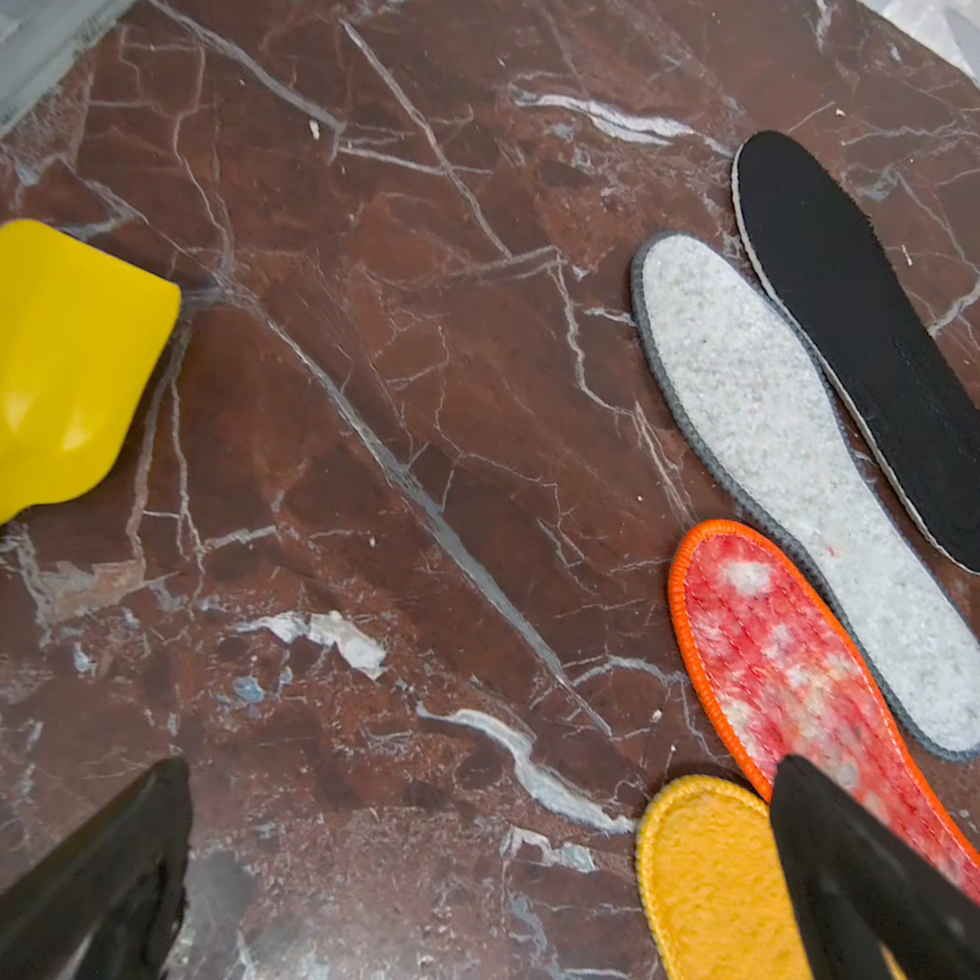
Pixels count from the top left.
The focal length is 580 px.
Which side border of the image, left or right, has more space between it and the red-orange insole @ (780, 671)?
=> left
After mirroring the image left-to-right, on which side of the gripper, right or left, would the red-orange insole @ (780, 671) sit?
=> left
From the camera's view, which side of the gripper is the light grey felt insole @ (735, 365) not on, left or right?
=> left
